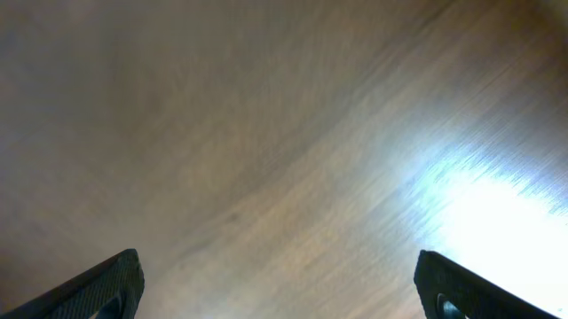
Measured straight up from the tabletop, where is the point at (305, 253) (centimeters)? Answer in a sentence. It's 0.0 cm up.
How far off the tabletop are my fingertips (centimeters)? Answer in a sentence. I'd estimate 22.8 cm.
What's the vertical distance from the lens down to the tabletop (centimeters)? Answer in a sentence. The camera is at 31.5 cm.
